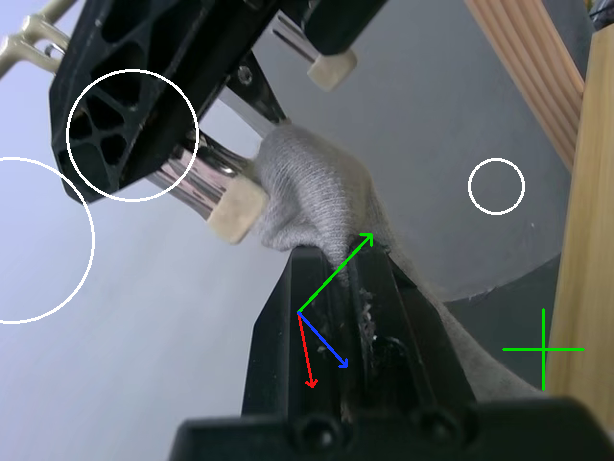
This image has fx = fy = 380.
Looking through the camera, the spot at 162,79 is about 7 centimeters away.
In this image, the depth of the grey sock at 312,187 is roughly 10 centimeters.
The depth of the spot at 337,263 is 9 centimeters.
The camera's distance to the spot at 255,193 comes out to 10 centimeters.
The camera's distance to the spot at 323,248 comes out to 9 centimeters.
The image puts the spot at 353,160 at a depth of 10 centimeters.
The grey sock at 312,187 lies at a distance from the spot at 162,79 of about 4 centimeters.
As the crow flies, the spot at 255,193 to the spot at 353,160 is 3 centimeters.
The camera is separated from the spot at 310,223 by 10 centimeters.
